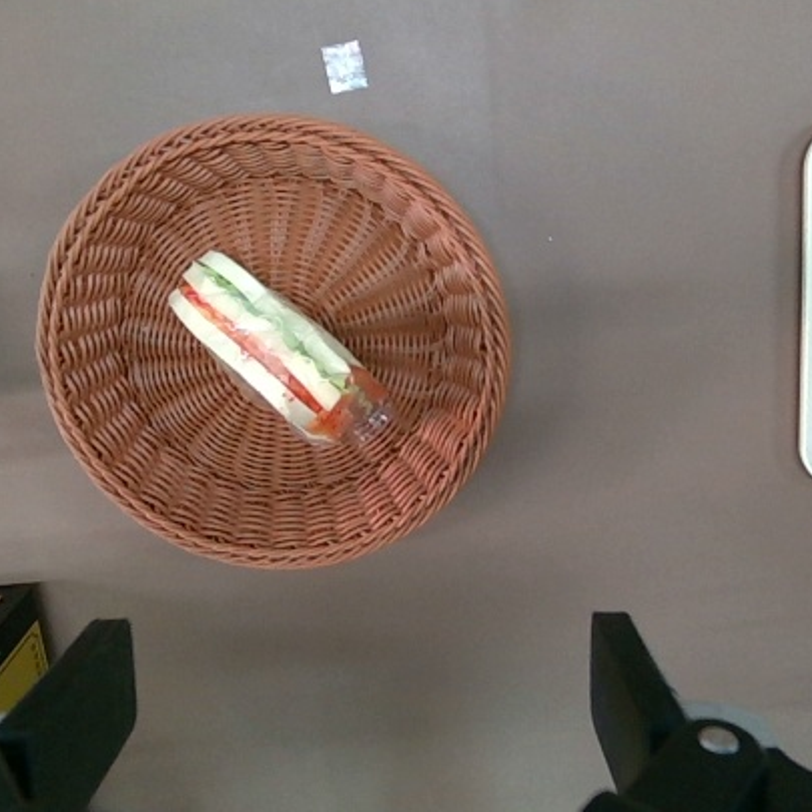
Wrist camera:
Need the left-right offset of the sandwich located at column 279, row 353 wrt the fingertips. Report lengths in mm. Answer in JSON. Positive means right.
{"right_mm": -62}

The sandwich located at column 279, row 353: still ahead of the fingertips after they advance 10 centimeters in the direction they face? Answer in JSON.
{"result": true}

